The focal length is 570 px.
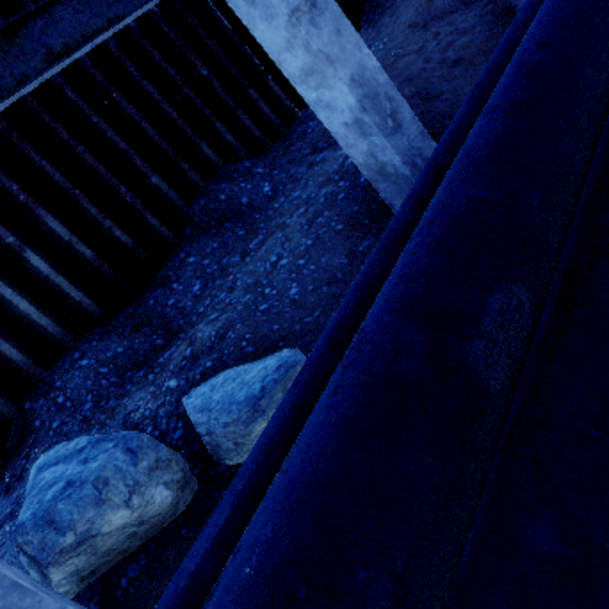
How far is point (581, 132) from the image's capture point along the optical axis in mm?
2694

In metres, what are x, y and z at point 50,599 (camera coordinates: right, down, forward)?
(-1.39, 1.62, 3.78)

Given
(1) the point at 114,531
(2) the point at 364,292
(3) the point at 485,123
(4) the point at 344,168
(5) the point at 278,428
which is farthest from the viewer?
(4) the point at 344,168

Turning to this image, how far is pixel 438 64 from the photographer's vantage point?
28.2ft

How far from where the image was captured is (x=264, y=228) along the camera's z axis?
27.2ft

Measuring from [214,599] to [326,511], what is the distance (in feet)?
1.33

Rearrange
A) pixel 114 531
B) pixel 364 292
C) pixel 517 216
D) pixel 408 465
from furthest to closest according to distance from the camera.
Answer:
1. pixel 114 531
2. pixel 364 292
3. pixel 517 216
4. pixel 408 465

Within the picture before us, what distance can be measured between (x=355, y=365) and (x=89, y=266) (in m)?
6.98

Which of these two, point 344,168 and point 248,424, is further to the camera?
point 344,168

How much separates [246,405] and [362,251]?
8.34ft

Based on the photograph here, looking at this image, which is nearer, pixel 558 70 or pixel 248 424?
pixel 558 70

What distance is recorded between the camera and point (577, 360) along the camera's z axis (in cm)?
230

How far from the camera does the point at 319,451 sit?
1.97 m

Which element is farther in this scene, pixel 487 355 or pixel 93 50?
pixel 93 50

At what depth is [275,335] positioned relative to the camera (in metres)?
6.33

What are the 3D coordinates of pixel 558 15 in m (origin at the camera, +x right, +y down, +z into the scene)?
(1.60, -1.83, 3.19)

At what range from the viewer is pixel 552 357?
240 cm

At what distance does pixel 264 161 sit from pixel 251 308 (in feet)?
11.9

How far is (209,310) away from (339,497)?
592 centimetres

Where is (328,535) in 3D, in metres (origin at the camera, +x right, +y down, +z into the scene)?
(0.09, 0.65, 1.79)

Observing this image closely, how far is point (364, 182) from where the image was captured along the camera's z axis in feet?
24.6

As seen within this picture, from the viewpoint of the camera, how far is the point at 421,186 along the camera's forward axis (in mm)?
4386

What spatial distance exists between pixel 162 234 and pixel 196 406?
14.1 feet
